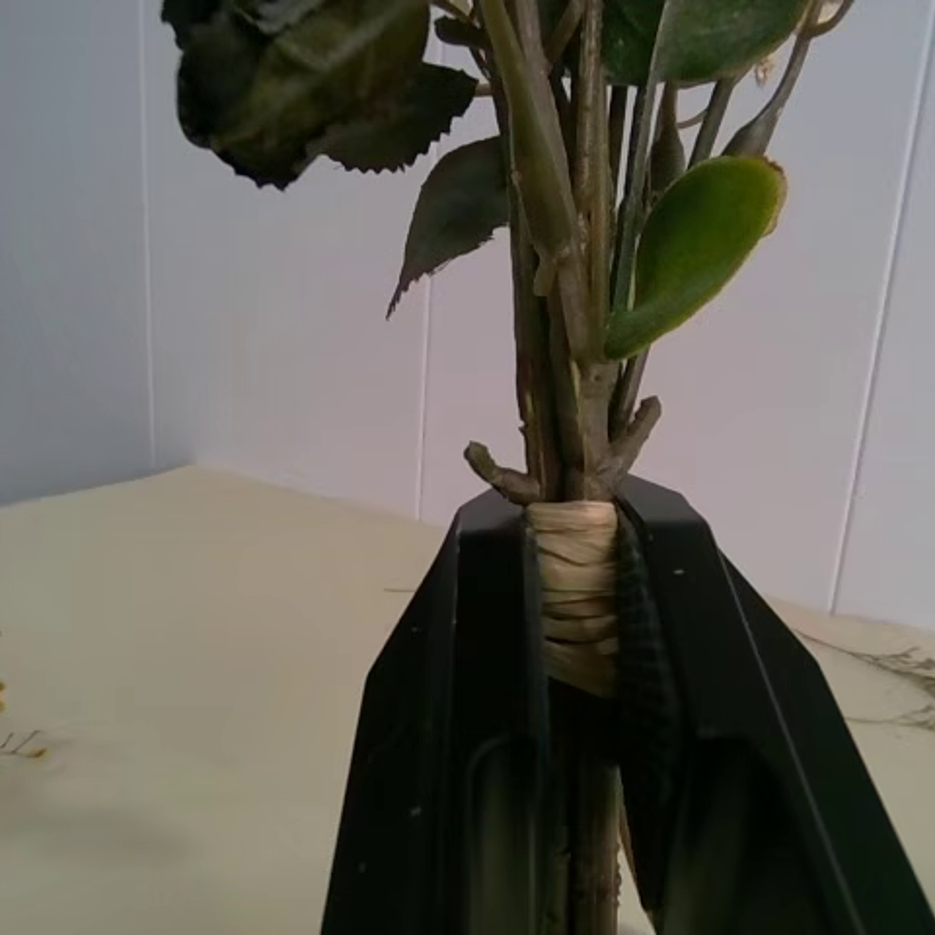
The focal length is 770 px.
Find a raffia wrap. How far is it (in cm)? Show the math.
Position in the image: (575, 583)
Edge pixels: (571, 501), (574, 684)
Span in the image = √((574 − 571)² + (684 − 501)²) = 183 px
Physical span ≈ 1.9 cm
Distance from the camera = focal length × physical span / span in the image = 770 × 1.9 / 183 = 8.0 cm
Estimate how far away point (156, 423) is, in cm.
93.2
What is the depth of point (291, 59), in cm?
6.8
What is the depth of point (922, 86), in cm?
54.3
